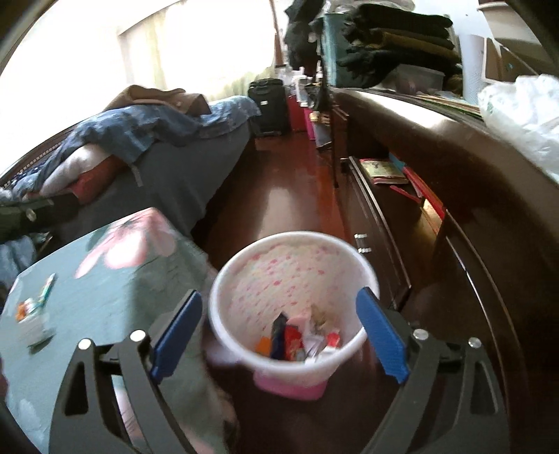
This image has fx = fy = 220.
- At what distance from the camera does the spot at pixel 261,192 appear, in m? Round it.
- 1.42m
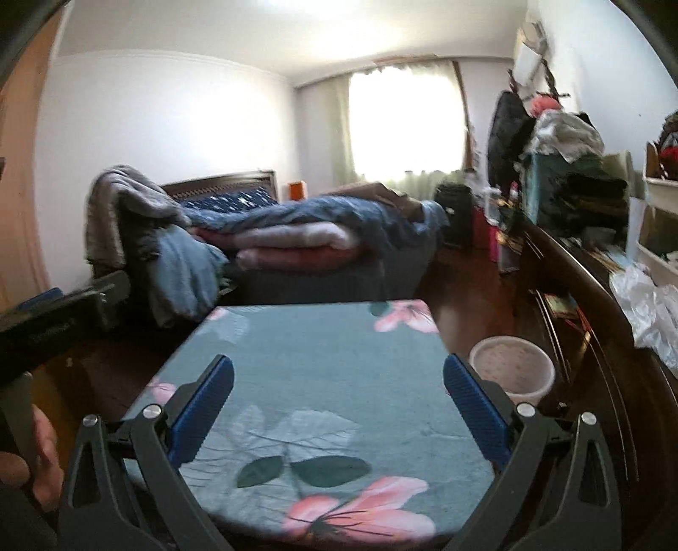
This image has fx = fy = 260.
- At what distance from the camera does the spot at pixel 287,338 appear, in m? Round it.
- 0.54m
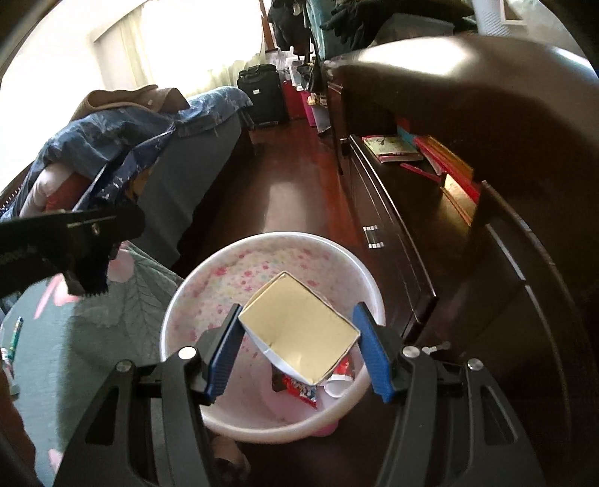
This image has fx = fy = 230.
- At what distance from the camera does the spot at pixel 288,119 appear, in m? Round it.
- 2.31m
